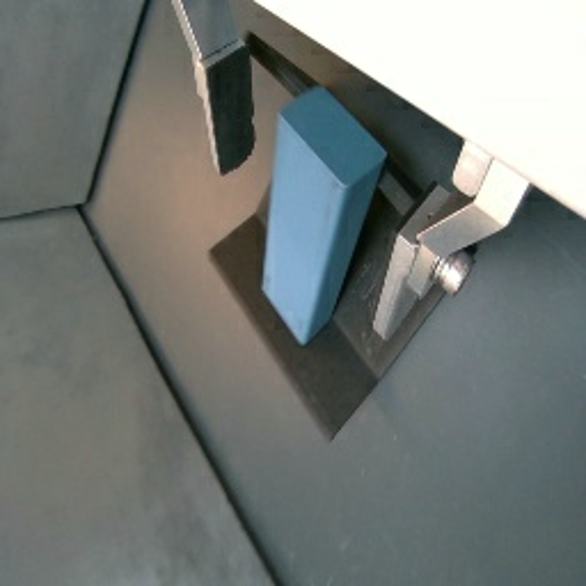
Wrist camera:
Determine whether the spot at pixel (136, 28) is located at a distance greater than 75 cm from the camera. No
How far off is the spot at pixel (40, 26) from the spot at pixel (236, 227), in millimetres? 229 mm
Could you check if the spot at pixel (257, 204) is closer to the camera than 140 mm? No
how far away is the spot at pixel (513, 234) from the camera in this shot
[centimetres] 17.6 cm
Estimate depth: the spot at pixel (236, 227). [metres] 0.247 m
